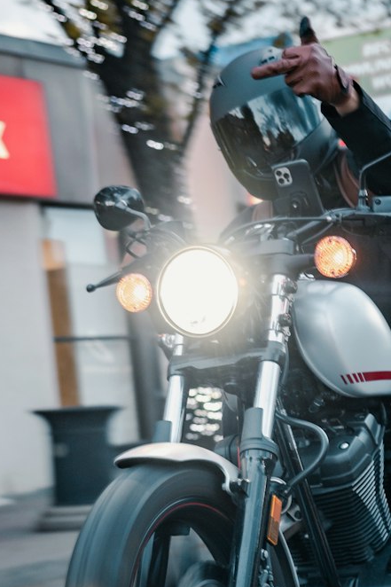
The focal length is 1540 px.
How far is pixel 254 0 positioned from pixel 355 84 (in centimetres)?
872

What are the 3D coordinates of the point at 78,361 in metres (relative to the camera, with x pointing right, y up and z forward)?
(-1.27, -0.74, 16.69)

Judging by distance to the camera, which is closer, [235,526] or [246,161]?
[235,526]

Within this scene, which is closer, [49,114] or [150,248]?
[150,248]

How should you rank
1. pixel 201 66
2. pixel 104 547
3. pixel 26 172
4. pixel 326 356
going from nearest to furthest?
pixel 104 547
pixel 326 356
pixel 201 66
pixel 26 172

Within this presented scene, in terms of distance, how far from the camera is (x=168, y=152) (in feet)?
39.6

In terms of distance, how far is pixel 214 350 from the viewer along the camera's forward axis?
11.6ft

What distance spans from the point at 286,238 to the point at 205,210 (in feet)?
50.5

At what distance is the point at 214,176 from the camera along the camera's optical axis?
62.7 ft

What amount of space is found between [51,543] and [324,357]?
743cm

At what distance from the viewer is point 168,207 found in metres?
12.0

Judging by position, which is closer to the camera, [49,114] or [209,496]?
[209,496]

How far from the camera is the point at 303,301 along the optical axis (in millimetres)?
3627

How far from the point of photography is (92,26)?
39.1ft

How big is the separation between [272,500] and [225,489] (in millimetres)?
117

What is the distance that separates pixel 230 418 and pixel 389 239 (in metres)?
0.80

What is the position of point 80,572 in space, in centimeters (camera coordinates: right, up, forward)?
(-23, -55, 303)

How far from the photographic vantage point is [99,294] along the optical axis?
56.0 ft

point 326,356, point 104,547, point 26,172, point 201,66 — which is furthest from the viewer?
point 26,172

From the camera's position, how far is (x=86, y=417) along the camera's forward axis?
38.3 ft

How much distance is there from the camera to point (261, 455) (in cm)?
332

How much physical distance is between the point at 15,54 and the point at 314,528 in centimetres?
1299

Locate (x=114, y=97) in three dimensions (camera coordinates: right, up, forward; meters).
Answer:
(-0.63, 1.51, 12.00)
